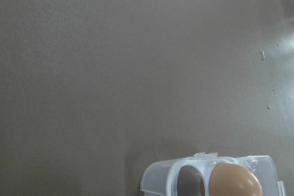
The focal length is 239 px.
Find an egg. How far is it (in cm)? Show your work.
Location: (235, 189)
Endpoints: (209, 190), (261, 190)
Size in pixels = 261 - 209 = 52 px
Physical size ~ 4.0 cm
Depth = focal length * physical size / size in pixels = 239 * 4.0 / 52 = 18.4 cm
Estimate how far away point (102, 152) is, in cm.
17.5
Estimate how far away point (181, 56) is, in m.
0.266
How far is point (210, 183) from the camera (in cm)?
19.7
